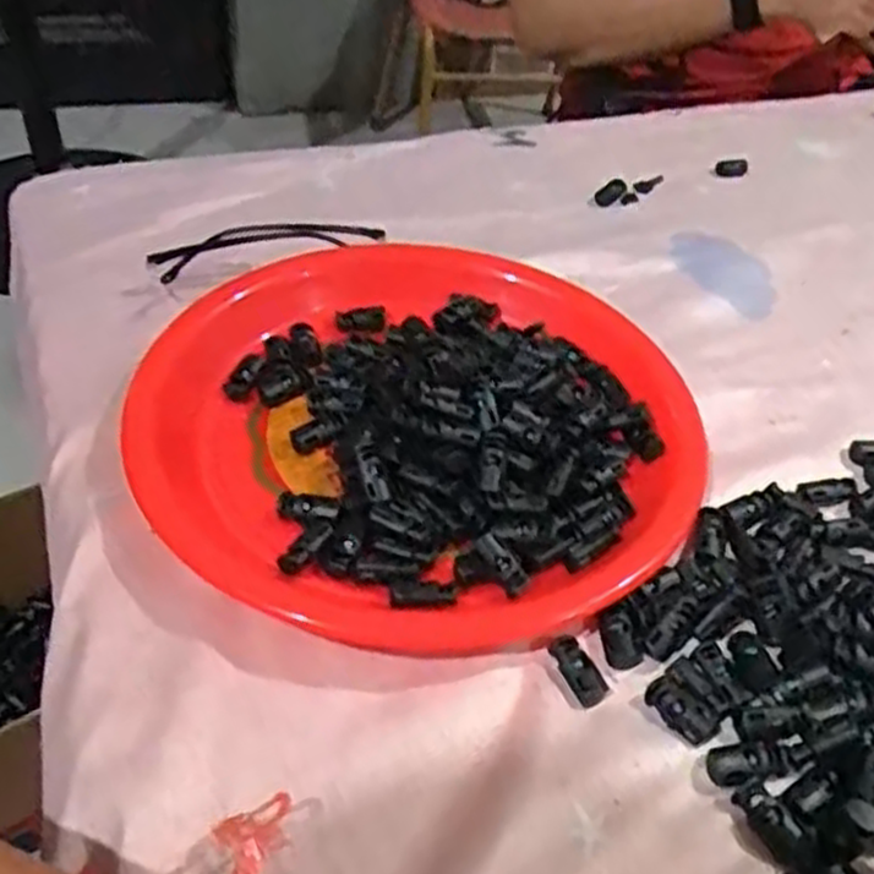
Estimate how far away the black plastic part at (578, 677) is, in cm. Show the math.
Edges: (558, 638), (598, 704)
Actual size ≈ 3.0 cm
Apparent size = sqrt((598 - 558)^2 + (704 - 638)^2) = 77 px
Focal length ≈ 920 px
Distance = focal length * actual size / apparent size = 920 * 3.0 / 77 = 35.8 cm
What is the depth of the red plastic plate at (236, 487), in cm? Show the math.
Edges: (120, 450), (709, 450)
Actual size ≈ 28.7 cm
Apparent size = 709 - 120 = 589 px
Distance = focal length * actual size / apparent size = 920 * 28.7 / 589 = 44.8 cm
